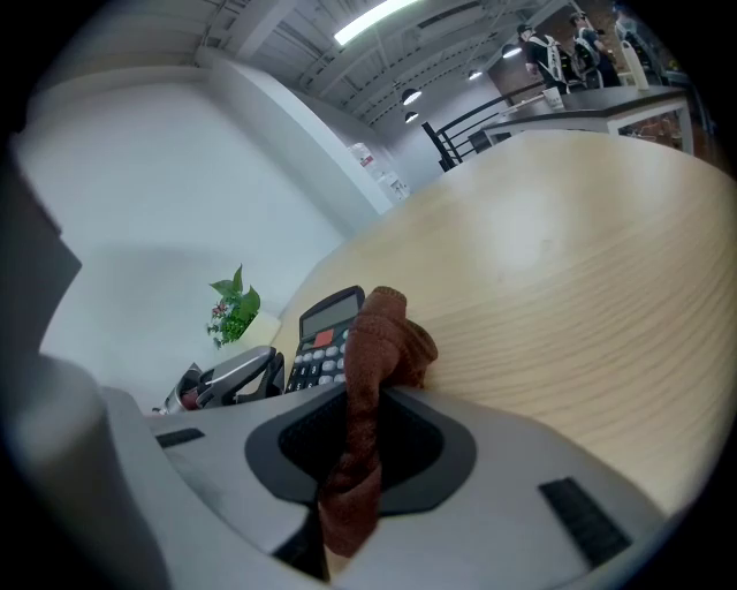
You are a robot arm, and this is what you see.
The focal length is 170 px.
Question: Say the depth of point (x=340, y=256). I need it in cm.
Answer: 57.5 centimeters.

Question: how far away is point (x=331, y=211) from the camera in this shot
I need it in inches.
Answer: 45.8 inches.

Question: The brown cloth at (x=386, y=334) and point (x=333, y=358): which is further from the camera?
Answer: Point (x=333, y=358).

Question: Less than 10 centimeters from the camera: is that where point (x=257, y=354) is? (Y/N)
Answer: N.

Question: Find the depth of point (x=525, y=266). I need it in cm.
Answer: 10.8 centimeters.

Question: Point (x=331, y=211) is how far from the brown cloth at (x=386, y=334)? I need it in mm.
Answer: 1262 millimeters.

